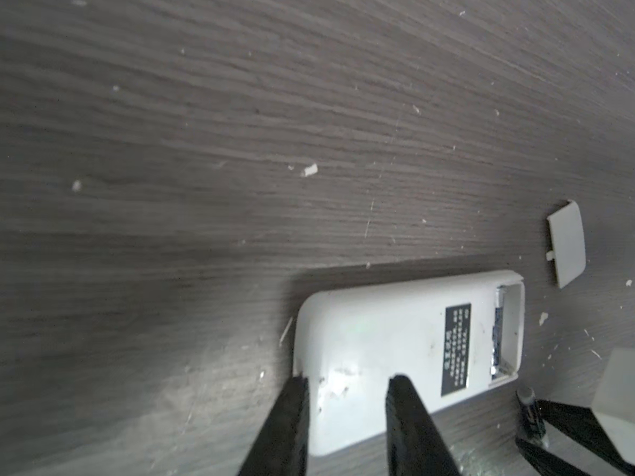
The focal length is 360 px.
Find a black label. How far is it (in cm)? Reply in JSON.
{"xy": [458, 314], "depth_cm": 16.0}
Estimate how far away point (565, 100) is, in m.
0.241
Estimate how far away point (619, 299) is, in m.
0.300
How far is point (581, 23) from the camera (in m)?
0.250
